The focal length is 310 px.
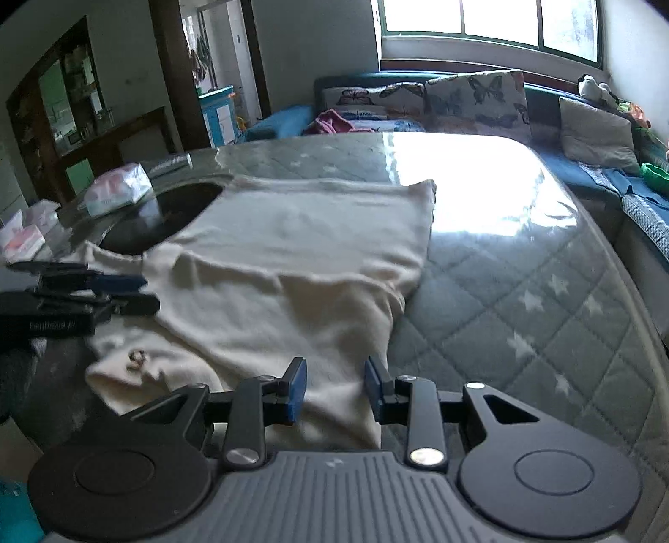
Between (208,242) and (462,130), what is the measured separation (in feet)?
5.521

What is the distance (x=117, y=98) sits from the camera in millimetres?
1940

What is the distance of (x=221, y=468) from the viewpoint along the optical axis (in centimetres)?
5.1

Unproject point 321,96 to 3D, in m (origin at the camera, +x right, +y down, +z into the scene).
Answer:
(-0.080, -1.097, 1.729)

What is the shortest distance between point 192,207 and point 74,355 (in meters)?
0.280

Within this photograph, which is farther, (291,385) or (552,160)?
(552,160)

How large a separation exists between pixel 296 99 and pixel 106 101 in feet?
6.071

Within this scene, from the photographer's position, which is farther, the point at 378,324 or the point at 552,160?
the point at 552,160

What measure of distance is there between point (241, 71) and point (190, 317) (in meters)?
4.419

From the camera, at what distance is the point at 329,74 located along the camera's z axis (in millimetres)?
1761

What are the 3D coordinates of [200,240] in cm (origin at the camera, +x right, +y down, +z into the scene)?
(-15.3, -3.7, 33.3)

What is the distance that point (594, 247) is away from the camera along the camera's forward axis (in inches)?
9.88

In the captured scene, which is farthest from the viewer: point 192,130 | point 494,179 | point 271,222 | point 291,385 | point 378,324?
point 192,130

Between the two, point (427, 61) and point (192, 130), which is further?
point (192, 130)

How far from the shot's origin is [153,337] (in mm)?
219

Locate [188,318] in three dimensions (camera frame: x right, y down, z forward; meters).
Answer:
(-0.120, 0.037, 0.235)

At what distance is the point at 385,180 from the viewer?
405mm

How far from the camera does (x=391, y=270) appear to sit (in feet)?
0.820

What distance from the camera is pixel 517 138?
147.5 cm

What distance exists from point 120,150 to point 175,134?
65.1 centimetres

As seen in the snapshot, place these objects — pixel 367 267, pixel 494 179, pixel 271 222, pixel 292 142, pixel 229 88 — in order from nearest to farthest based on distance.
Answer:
1. pixel 367 267
2. pixel 271 222
3. pixel 494 179
4. pixel 292 142
5. pixel 229 88

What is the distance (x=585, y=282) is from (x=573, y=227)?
0.102 metres

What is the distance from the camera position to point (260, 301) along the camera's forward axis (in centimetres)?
24.2
